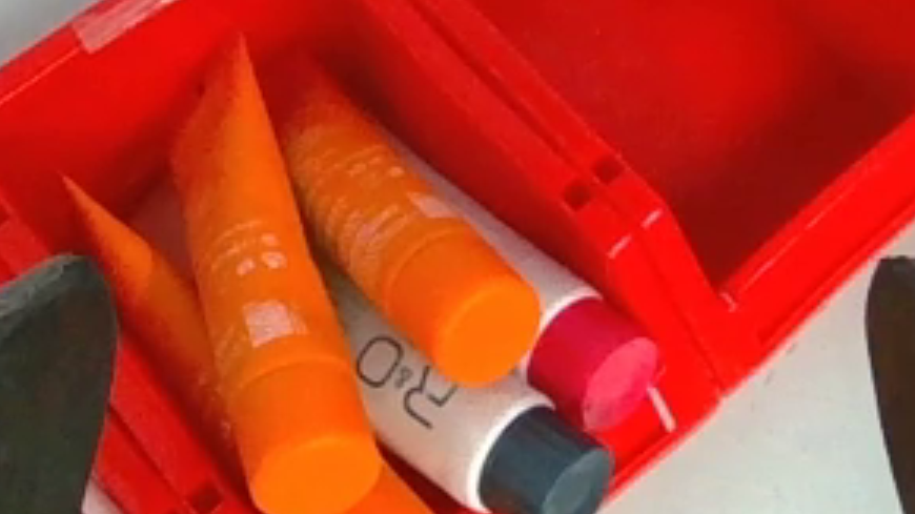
> Quick check: width of the orange toothpaste tube at pixel (x=455, y=297)? (Unit: cm) Round it. Use a full sentence.
The physical width of the orange toothpaste tube at pixel (x=455, y=297) comes out to 3 cm.
> the depth at the orange toothpaste tube at pixel (x=455, y=297)? (Unit: cm) Round it. Use a full sentence.
The orange toothpaste tube at pixel (x=455, y=297) lies at roughly 31 cm from the camera.
